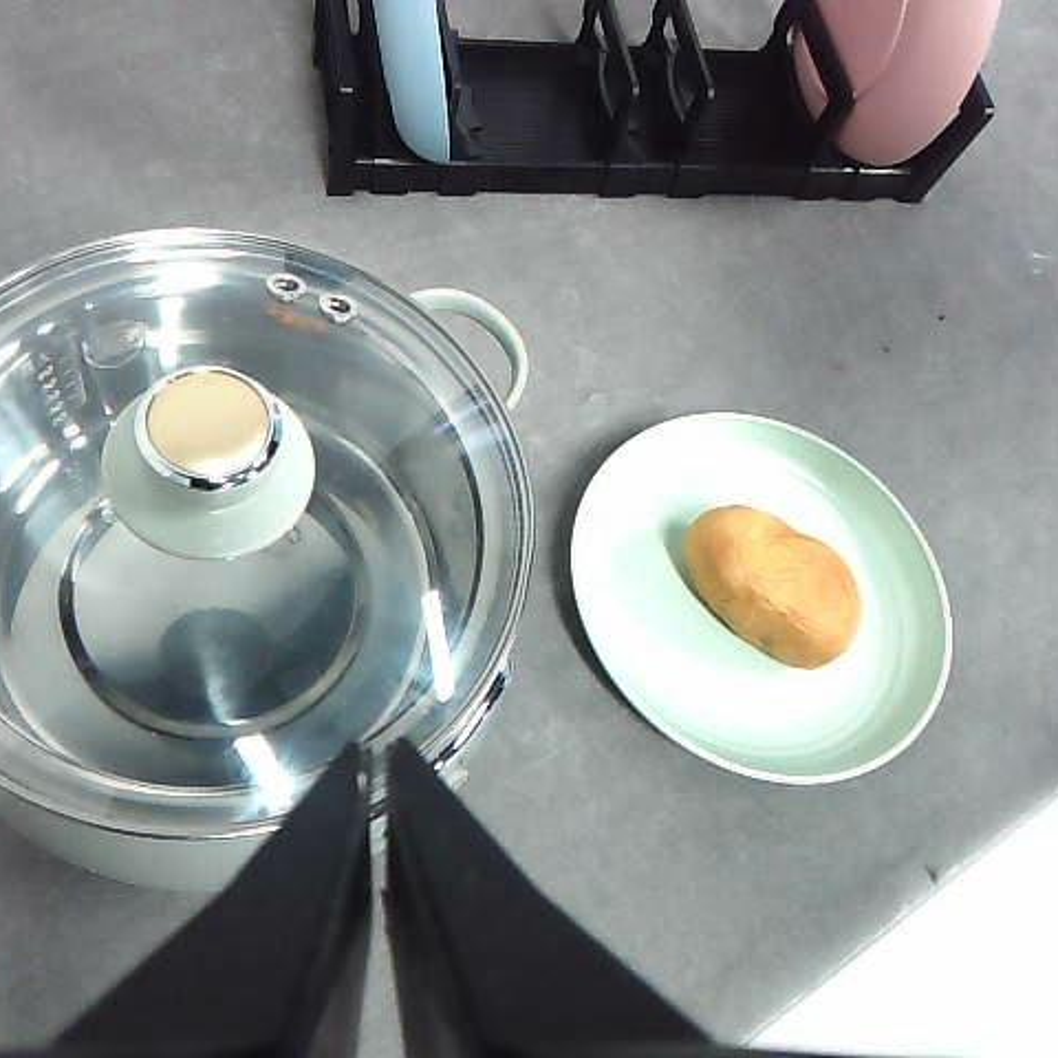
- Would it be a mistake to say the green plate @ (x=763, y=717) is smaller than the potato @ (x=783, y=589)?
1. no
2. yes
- 2.
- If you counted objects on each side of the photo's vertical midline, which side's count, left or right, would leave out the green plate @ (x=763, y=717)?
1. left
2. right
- 1.
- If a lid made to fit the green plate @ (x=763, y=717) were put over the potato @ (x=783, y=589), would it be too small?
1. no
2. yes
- 1.
